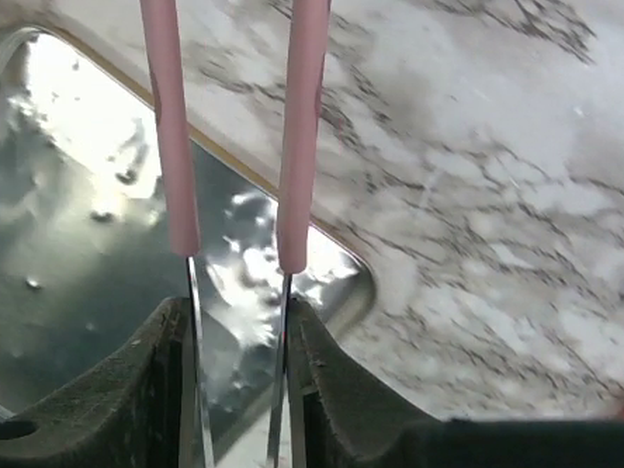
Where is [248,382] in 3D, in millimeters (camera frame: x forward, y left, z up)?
(288, 31, -71)

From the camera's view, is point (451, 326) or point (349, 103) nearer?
point (349, 103)

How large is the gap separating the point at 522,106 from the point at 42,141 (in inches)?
7.50

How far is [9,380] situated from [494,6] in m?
0.270

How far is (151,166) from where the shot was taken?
0.806 ft

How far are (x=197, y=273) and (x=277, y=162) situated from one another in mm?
61

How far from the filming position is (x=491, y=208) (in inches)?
10.16

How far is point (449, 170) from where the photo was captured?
251 millimetres

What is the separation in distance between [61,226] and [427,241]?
0.515 feet

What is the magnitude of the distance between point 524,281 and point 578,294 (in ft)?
0.081

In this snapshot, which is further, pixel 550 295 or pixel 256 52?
pixel 550 295

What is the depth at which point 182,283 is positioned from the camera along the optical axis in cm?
26.6

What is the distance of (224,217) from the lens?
0.837ft

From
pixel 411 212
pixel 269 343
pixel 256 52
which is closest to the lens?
pixel 256 52

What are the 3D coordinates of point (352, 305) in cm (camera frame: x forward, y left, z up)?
(27.2, -1.7, -3.2)

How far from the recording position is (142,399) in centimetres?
8.4

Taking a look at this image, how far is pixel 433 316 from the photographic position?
0.278 metres

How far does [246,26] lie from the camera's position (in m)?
0.227

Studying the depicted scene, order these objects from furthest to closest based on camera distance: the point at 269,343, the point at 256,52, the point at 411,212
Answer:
the point at 269,343 → the point at 411,212 → the point at 256,52

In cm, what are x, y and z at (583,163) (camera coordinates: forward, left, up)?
(25.1, -10.8, 2.8)

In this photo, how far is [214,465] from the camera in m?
0.306

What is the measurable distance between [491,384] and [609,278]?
7.1cm

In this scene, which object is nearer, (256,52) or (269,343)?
(256,52)
